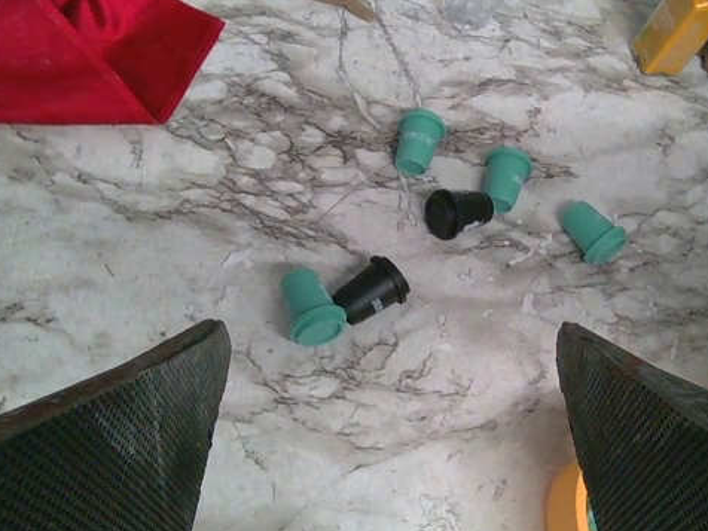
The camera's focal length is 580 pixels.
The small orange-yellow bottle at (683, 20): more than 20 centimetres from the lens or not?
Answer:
Yes.
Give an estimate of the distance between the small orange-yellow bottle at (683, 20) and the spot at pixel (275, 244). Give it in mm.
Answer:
399 millimetres.
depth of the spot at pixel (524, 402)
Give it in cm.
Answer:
37.4 centimetres.
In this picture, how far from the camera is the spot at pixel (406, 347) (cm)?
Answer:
37.9 centimetres.
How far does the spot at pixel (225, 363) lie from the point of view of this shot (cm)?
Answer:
14.9 centimetres.
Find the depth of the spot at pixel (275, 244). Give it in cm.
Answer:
39.9 centimetres.
